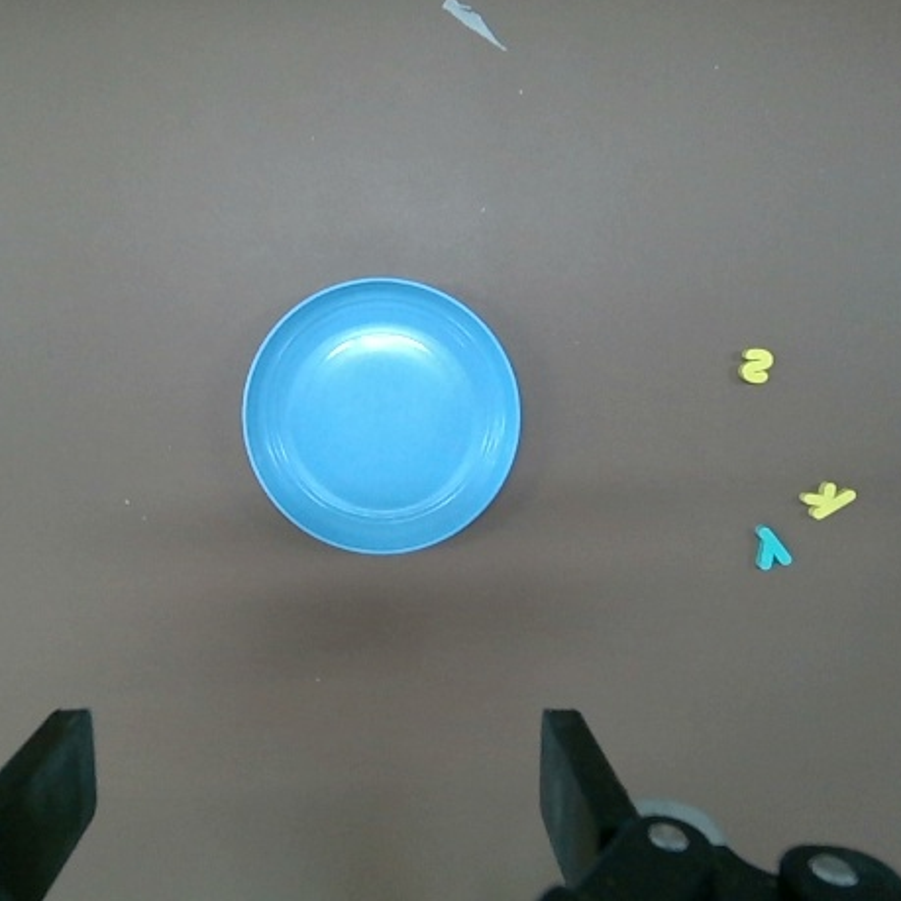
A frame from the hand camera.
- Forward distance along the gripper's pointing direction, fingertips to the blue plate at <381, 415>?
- Close to 40.2 cm.
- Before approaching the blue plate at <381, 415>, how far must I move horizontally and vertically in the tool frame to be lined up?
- Move 2.0 cm right and 4.4 cm up.
